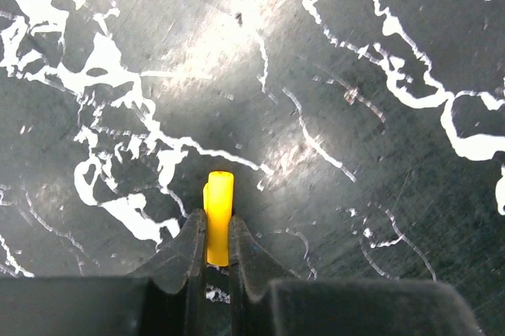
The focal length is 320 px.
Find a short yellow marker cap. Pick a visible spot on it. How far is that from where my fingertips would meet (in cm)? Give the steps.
Where the fingertips would meet: pixel (217, 220), depth ≈ 14.9 cm
Short yellow marker cap: pixel (219, 212), depth ≈ 13.9 cm
Forward = object depth - fingertip depth = 13.9 - 14.9 = -1.0 cm
Right of the fingertips ≈ 0.1 cm
Down from the fingertips ≈ -0.5 cm
Straight-line distance = √(forward² + right² + down²) = √((-1.0)² + 0.1² + (-0.5)²) = 1.1 cm
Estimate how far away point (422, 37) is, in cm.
13.6
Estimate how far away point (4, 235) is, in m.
0.154
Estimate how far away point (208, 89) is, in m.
0.140
